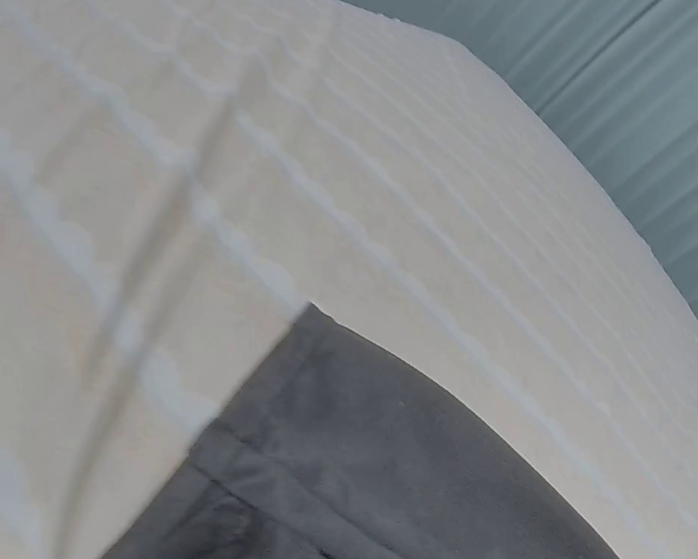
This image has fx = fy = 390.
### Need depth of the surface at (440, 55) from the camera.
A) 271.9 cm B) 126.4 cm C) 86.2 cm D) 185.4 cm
C) 86.2 cm

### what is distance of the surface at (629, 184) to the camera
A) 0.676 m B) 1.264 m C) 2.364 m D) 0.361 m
B) 1.264 m

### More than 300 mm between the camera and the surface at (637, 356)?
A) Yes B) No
A) Yes

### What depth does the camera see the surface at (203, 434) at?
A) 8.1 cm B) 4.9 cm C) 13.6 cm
C) 13.6 cm

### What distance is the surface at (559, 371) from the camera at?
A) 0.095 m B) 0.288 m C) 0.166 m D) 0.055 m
B) 0.288 m

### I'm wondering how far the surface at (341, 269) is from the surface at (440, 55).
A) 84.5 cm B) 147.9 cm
A) 84.5 cm

